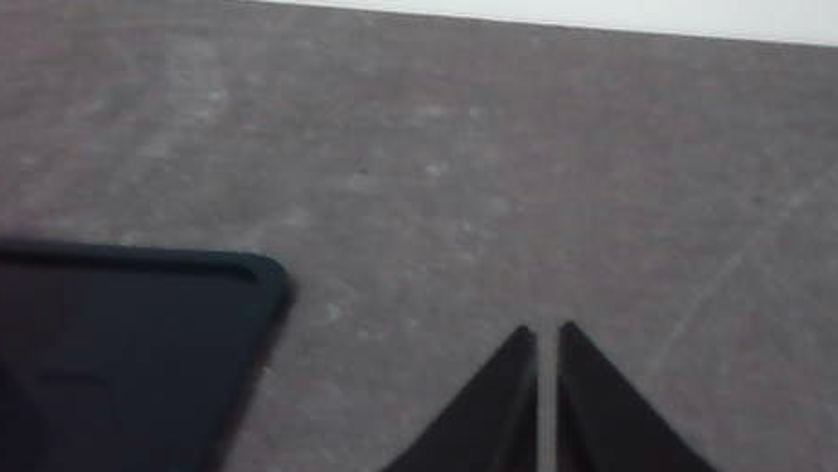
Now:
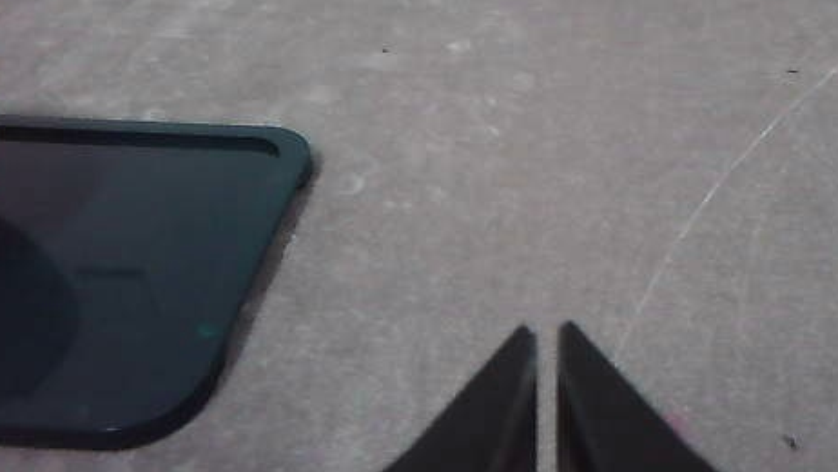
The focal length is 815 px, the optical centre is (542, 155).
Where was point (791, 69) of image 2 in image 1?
[757, 199]
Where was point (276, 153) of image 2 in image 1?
[253, 281]
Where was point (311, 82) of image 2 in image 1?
[290, 205]
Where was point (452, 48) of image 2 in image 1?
[430, 171]
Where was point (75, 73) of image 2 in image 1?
[56, 193]
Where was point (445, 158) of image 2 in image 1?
[420, 287]
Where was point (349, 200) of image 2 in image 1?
[323, 331]
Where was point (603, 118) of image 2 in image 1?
[575, 247]
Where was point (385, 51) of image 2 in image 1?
[365, 173]
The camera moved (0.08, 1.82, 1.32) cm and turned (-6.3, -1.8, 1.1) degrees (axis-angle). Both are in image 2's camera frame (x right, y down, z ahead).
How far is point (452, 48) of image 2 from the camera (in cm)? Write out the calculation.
In image 1: (430, 171)
Lens distortion: small
Corrected for the turn = (430, 171) rotated by (6.3, 1.8, -1.1) degrees = (455, 83)
Shift in y = 83 - 48 = 35 px
Pixels from centre = 83 - 155 = -72 px
Depth = (focal length * move down - pixels from centre * move ahead) / shift = (815 * 1.82 - (-72) * 1.32) / 35 = (1483.3 - (-95.04)) / 35 = 1578.34 / 35 = 45.1 cm
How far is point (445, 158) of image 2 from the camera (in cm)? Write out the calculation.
In image 1: (420, 287)
Lens distortion: small
Corrected for the turn = (420, 287) rotated by (6.3, 1.8, -1.1) degrees = (449, 198)
Shift in y = 198 - 158 = 40 px
Pixels from centre = 198 - 155 = 43 px
Depth = (focal length * move down - pixels from centre * move ahead) / shift = (815 * 1.82 - 43 * 1.32) / 40 = (1483.3 - 56.76) / 40 = 1426.54 / 40 = 35.7 cm
